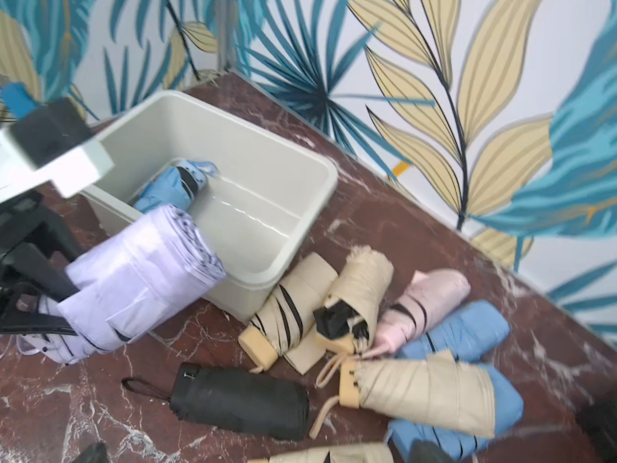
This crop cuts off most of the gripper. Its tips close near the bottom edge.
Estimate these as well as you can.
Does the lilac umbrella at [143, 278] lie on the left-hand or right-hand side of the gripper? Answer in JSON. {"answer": "left"}
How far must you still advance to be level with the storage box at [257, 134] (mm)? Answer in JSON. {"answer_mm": 418}
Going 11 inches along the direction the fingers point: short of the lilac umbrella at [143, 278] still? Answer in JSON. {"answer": false}
